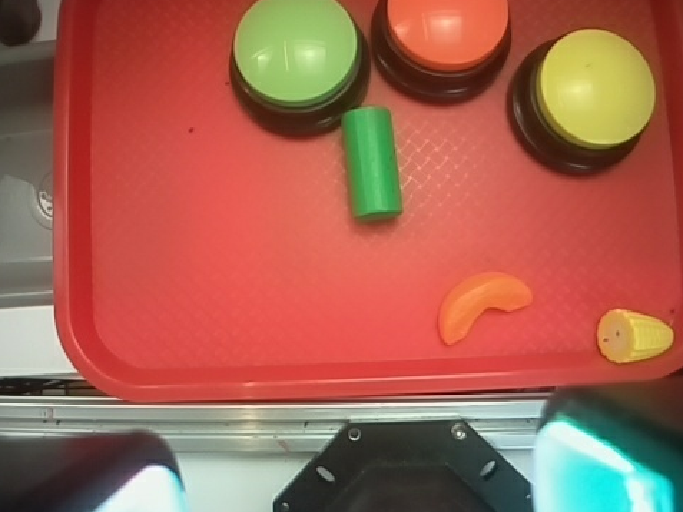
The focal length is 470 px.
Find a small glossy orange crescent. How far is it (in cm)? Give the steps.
Position in the image: (480, 305)
Opposite edges: (437, 323), (520, 280)
Span in pixels = √((520 - 437)² + (323 - 280)²) = 93 px
Actual span ≈ 5.7 cm
Depth = focal length × actual span / span in pixels = 470 × 5.7 / 93 = 28.8 cm
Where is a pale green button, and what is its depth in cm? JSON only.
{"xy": [297, 47], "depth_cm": 26.1}
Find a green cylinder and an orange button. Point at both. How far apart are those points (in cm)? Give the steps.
Green cylinder: at (373, 162), depth ≈ 27.0 cm
Orange button: at (447, 16), depth ≈ 26.5 cm
Offset in the image plane ≈ 9.5 cm
Depth offset = 27.0 - 26.5 = 0.5 cm
Straight-line distance = √(offset in the image plane² + depth offset²) = √(9.5² + 0.5²) = 9.5 cm
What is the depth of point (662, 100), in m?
0.30
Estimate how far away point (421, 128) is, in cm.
29.8
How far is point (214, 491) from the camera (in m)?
0.28
